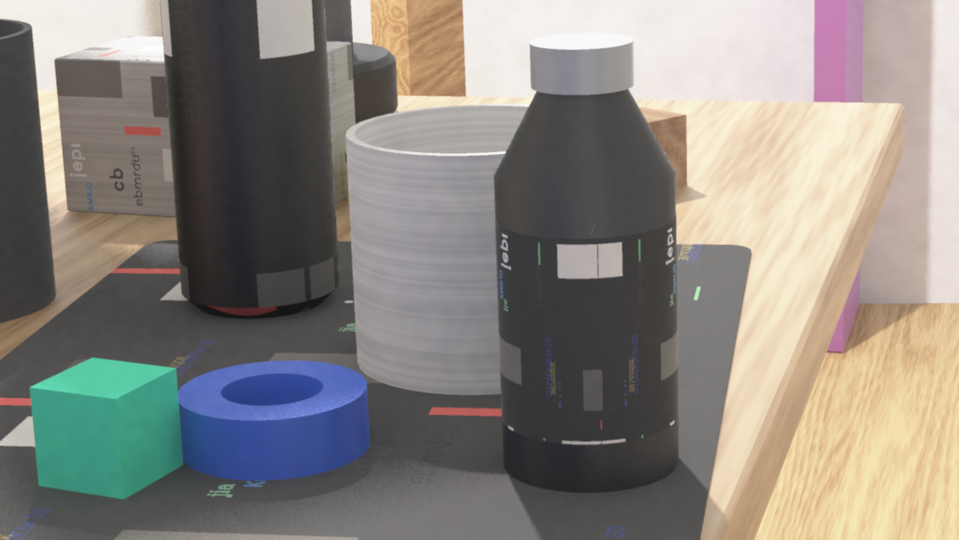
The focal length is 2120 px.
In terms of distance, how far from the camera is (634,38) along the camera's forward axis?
349.8 cm

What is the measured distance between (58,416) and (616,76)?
19.3 centimetres

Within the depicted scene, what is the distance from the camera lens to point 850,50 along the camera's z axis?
325.2 cm

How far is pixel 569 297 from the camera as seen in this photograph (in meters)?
0.60

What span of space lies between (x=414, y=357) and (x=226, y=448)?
9.5 centimetres

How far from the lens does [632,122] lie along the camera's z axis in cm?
60.6

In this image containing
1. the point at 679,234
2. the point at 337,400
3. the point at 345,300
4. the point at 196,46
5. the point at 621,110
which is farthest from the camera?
the point at 679,234

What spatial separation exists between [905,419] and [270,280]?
2.32 meters

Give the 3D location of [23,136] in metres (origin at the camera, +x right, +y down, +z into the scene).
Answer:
(-0.175, -0.051, 0.816)

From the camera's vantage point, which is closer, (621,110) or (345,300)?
(621,110)

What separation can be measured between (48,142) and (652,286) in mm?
625

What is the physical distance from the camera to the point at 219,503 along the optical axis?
2.038 feet

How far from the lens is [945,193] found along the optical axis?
11.526 ft

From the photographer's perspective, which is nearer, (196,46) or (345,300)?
(196,46)

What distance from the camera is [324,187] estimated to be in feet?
2.65

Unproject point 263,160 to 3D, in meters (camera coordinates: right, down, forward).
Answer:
(-0.080, -0.041, 0.786)

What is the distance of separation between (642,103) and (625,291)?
61.6 cm

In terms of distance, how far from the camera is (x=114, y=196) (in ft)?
3.23

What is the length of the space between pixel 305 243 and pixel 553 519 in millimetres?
233

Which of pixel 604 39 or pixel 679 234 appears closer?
pixel 604 39

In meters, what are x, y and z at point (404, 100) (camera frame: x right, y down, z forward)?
(-0.044, -0.100, 1.246)

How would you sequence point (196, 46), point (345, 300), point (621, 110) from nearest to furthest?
point (621, 110) → point (196, 46) → point (345, 300)

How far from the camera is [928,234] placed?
11.594ft
